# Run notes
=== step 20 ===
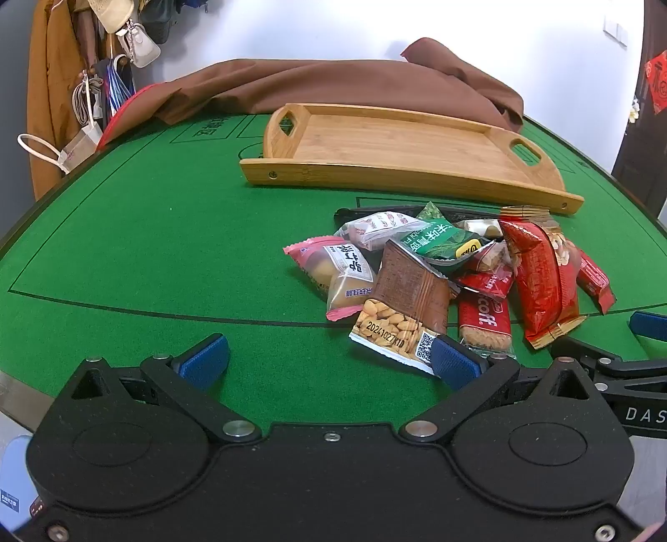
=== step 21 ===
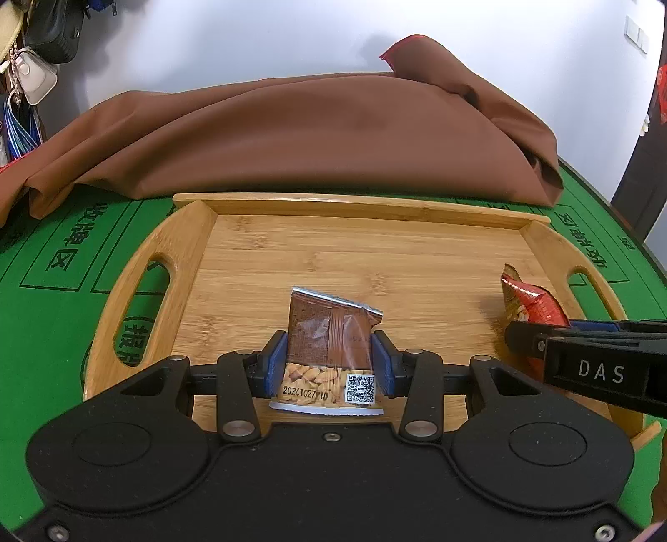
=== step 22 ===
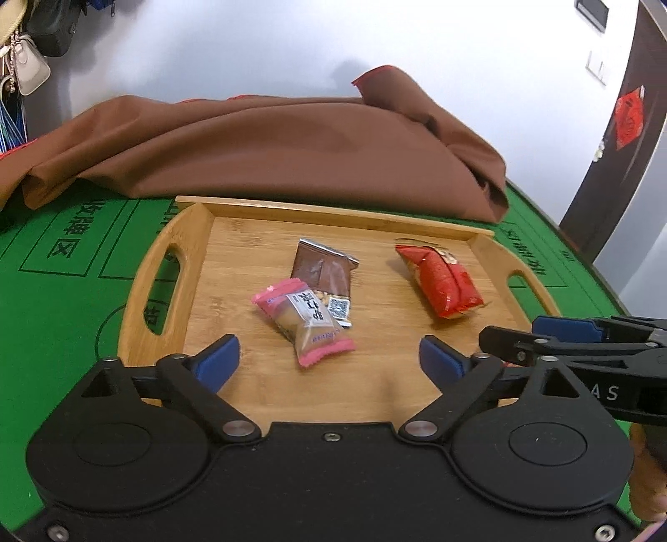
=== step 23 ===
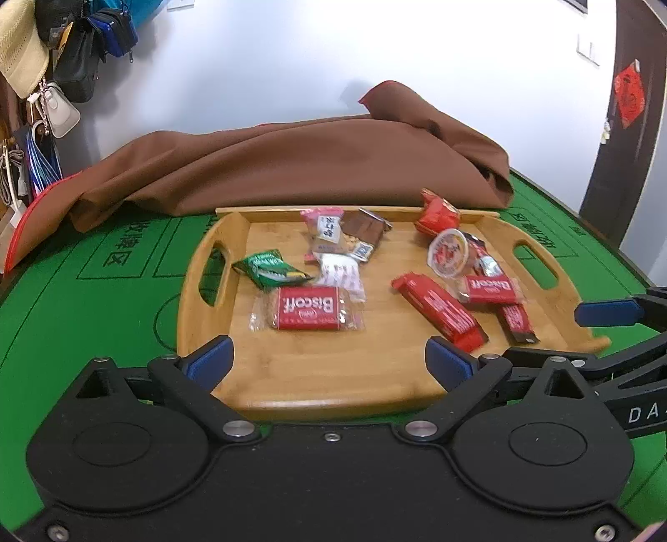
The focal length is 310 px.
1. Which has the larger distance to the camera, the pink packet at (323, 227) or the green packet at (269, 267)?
the pink packet
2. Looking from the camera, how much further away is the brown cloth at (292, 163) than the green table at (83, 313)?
~7.6 inches
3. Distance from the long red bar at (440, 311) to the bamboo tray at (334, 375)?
~3.9 inches
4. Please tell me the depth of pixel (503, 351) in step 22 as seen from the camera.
~5.8 inches
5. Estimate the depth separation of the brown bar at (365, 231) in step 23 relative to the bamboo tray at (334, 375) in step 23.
~5.0 inches
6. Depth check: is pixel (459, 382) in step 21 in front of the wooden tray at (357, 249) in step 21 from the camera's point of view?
yep
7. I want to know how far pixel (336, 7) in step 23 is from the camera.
~25.8 inches
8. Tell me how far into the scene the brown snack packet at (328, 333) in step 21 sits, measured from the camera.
~6.1 inches
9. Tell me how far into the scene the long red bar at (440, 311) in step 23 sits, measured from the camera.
~9.3 inches
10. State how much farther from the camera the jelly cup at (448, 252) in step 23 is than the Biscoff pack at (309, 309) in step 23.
~2.2 inches
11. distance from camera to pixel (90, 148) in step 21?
~9.1 inches
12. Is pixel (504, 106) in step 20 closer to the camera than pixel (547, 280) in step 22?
nope
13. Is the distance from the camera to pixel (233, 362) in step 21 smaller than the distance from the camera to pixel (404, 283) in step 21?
yep
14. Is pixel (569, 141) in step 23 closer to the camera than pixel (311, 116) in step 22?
nope
